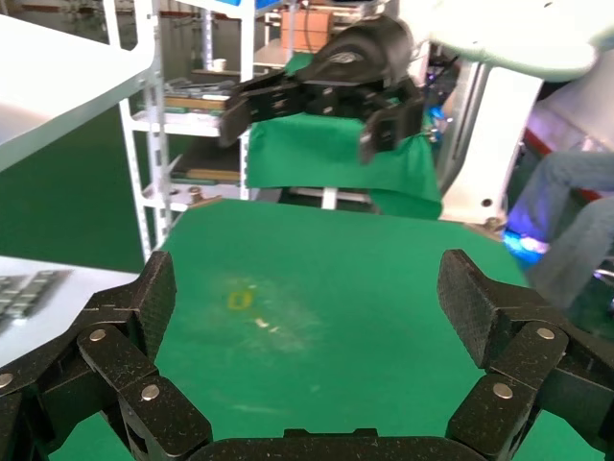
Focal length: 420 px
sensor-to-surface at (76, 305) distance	65.5 centimetres
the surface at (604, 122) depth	251.5 centimetres
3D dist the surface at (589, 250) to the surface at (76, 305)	167.9 centimetres
